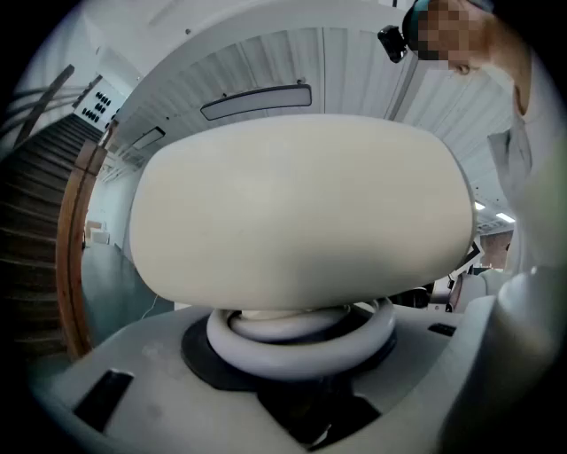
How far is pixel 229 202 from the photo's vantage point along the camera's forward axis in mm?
54

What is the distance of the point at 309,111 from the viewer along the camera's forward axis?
1.243 metres

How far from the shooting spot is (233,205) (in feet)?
0.179

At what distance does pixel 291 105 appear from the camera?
0.989 metres

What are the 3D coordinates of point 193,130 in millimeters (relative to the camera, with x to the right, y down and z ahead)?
(-1526, -1591, 1693)

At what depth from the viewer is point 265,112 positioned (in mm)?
1380

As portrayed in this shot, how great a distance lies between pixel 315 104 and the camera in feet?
3.742

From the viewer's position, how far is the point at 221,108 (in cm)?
102.4

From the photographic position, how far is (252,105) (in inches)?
39.49

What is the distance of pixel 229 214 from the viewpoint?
5.5cm

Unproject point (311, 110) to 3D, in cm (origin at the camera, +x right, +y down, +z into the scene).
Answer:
(30.1, -131.8, 122.9)
